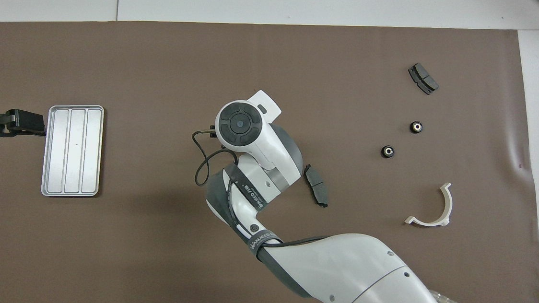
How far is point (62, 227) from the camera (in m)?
0.84
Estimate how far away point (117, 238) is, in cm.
84.4
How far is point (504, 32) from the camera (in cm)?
93.0
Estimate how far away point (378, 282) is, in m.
0.39
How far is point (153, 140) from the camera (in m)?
0.89
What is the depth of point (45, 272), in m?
0.82
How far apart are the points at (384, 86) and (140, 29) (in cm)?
69.8
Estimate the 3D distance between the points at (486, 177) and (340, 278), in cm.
70.2
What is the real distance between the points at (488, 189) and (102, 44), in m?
1.12
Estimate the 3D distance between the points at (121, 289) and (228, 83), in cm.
60.1
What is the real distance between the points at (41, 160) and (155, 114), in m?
0.32
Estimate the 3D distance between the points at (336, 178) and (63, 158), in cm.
72.3
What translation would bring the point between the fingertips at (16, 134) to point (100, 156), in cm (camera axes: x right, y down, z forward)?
1.7, 4.2, 28.3
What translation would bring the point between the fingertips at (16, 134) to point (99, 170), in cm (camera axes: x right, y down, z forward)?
1.5, 7.9, 27.7
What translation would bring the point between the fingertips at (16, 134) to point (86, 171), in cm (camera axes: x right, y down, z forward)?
-1.9, 8.2, 27.8
